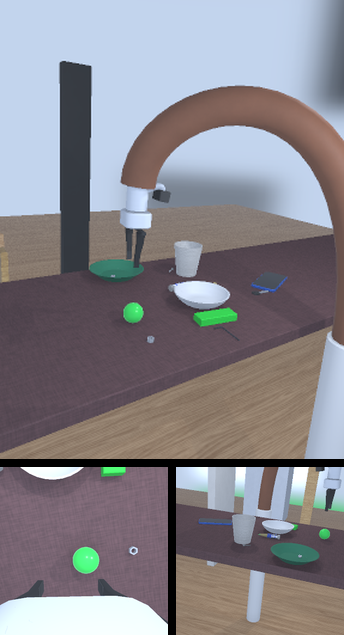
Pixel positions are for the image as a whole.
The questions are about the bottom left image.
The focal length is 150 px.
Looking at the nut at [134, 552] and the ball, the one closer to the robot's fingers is the ball.
